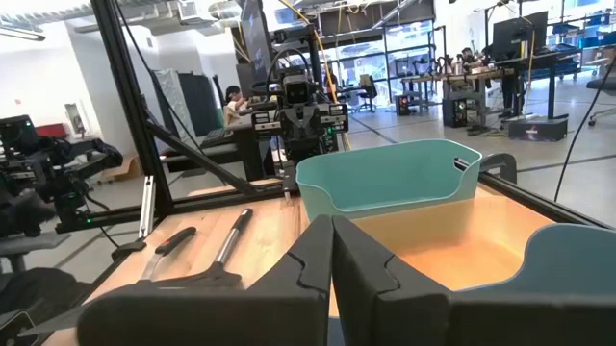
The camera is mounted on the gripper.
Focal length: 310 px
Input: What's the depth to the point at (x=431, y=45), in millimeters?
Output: ~5171 mm
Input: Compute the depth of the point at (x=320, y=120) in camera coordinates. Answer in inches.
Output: ~23.6 in
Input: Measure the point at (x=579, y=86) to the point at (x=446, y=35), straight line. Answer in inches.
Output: ~83.7 in
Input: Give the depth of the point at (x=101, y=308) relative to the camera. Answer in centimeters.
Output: ~3.4 cm
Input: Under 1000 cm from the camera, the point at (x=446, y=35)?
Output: yes
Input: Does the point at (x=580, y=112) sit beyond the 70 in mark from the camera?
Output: yes
